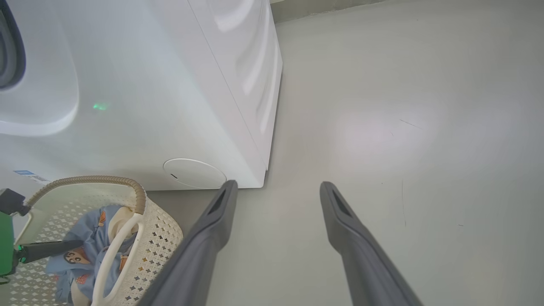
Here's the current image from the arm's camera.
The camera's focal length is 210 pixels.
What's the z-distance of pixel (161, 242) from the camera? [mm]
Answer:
305
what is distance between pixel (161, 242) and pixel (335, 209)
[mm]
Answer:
304
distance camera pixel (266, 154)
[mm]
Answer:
406
